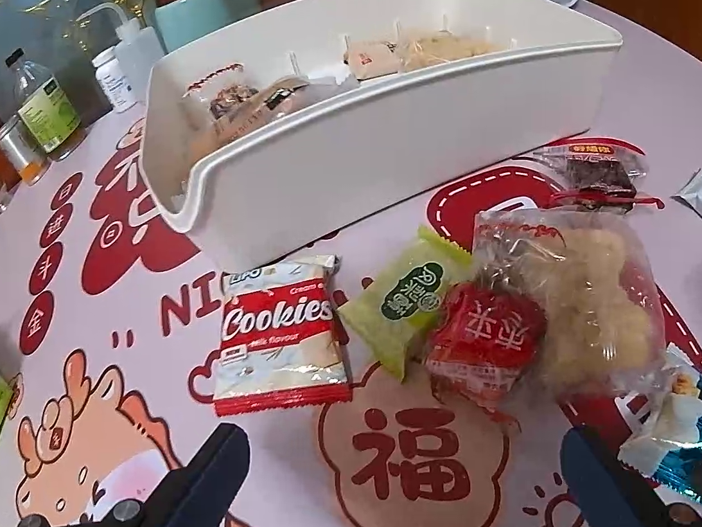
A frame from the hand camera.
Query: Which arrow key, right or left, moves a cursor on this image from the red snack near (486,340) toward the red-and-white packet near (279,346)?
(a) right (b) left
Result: (b)
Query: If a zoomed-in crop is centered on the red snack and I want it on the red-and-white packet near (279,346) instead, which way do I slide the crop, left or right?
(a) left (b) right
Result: (a)
